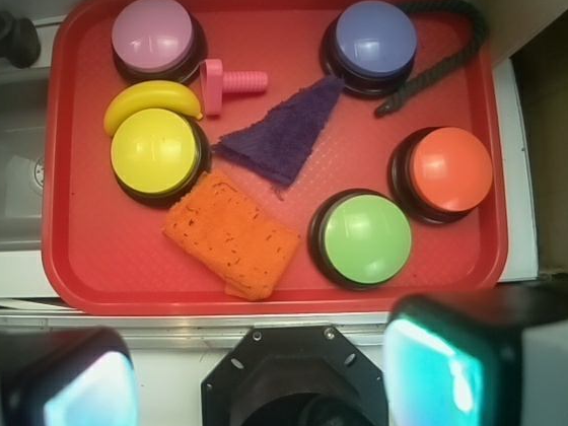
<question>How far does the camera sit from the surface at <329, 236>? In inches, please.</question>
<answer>10.5 inches</answer>
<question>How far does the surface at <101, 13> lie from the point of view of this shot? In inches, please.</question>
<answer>12.0 inches</answer>
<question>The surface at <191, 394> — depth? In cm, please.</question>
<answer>27.3 centimetres</answer>
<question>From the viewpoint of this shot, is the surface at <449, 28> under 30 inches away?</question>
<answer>yep</answer>
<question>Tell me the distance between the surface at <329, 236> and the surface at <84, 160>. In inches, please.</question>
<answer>8.9 inches</answer>
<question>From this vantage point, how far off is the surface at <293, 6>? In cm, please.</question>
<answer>32.1 centimetres</answer>
